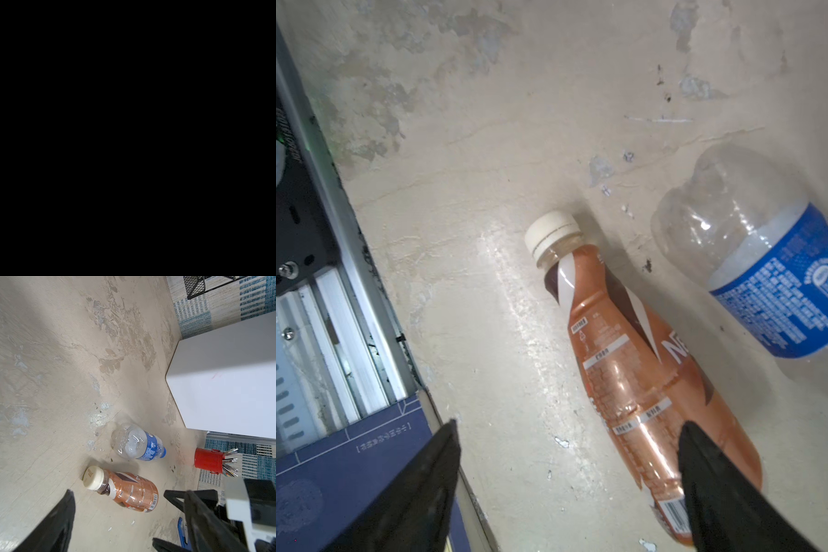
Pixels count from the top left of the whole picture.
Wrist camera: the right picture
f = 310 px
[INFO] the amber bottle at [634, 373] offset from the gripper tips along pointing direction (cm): 4.5
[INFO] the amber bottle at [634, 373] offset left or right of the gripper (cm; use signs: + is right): 3.1
